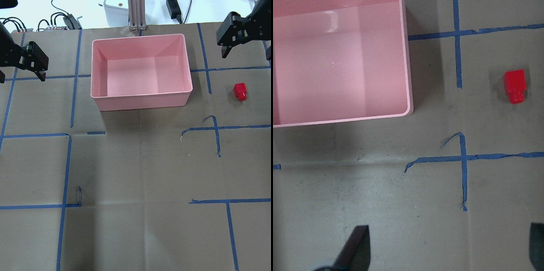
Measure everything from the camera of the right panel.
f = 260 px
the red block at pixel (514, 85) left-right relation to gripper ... right
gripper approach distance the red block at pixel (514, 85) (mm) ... 315
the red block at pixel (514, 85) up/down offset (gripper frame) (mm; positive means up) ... +111
